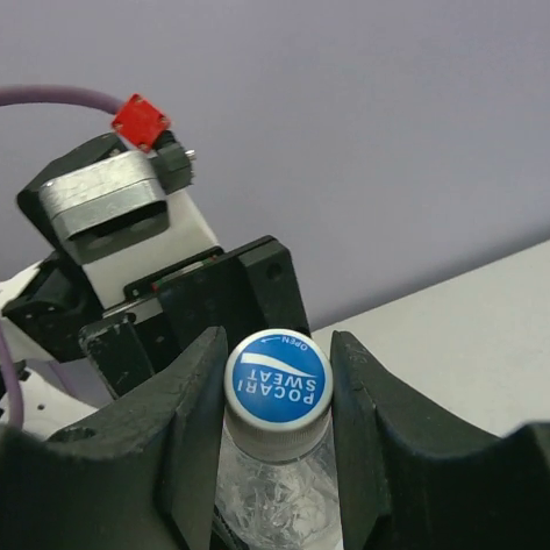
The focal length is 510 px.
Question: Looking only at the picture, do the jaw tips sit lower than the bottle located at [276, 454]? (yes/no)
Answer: No

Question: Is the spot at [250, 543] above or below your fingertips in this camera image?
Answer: Below

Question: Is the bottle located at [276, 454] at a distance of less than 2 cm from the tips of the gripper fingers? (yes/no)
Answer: No

